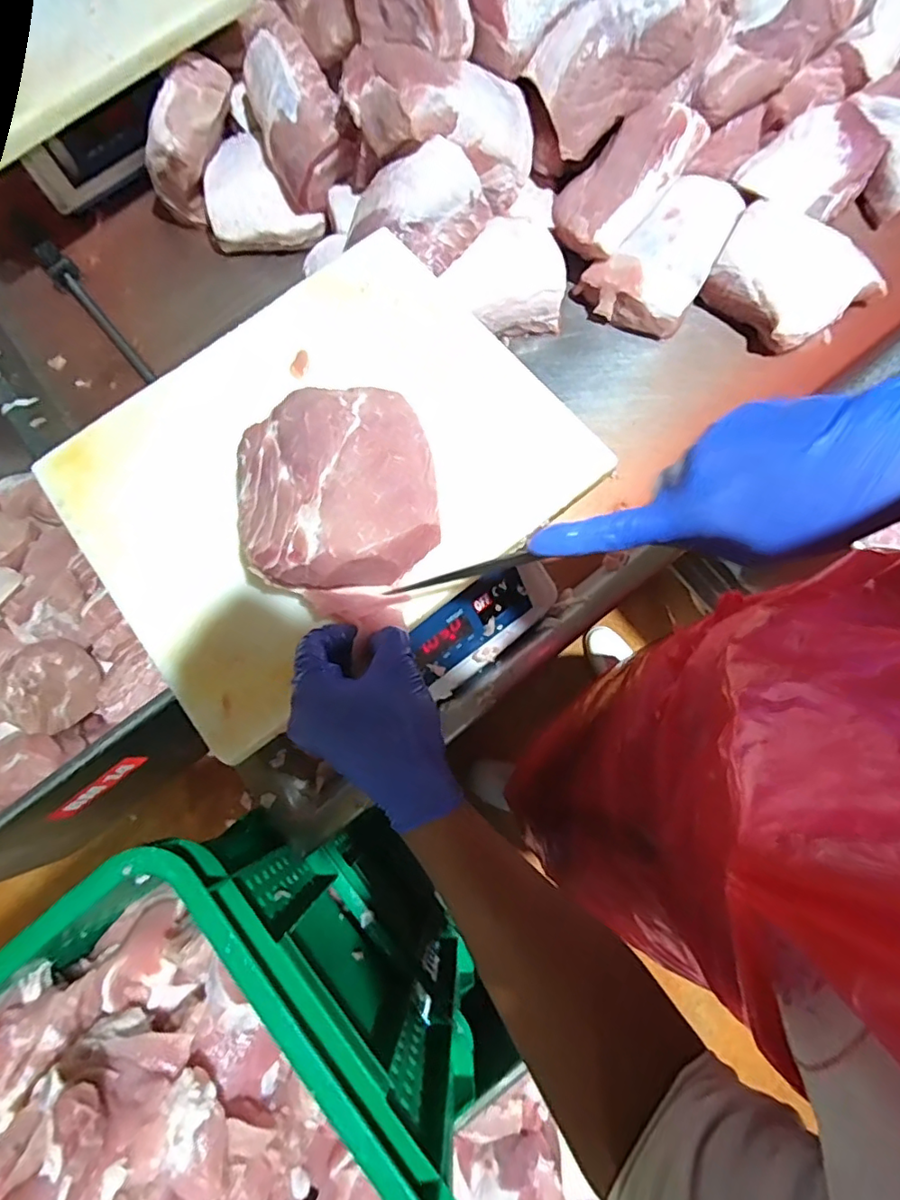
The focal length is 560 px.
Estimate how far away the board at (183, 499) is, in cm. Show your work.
Edge pixels: (131, 632), (508, 349)
Actual size ≈ 37.8 cm
Size in the image = √((508 − 131)² + (632 − 349)²) = 471 px
Distance = focal length × actual size ÷ size in the image = 560 × 37.8 ÷ 471 = 44.9 cm
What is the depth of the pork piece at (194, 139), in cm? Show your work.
Edge pixels: (201, 54), (169, 214)
Actual size ≈ 19.7 cm
Size in the image = √((201 − 169)² + (214 − 54)²) = 163 px
Distance = focal length × actual size ÷ size in the image = 560 × 19.7 ÷ 163 = 67.7 cm
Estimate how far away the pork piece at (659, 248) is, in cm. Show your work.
Edge pixels: (706, 176), (613, 326)
Actual size ≈ 20.7 cm
Size in the image = √((706 − 613)² + (326 − 176)²) = 176 px
Distance = focal length × actual size ÷ size in the image = 560 × 20.7 ÷ 176 = 65.9 cm
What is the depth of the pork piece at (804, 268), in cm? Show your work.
Edge pixels: (752, 201), (866, 301)
Actual size ≈ 17.5 cm
Size in the image = √((866 − 752)² + (301 − 201)²) = 152 px
Distance = focal length × actual size ÷ size in the image = 560 × 17.5 ÷ 152 = 64.5 cm
